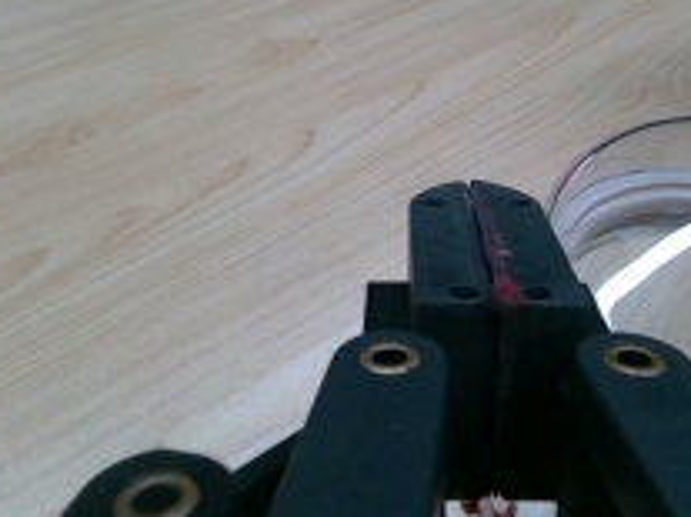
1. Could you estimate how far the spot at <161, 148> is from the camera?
0.307m
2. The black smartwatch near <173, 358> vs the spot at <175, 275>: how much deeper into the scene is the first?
not found
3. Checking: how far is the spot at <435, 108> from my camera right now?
0.327m
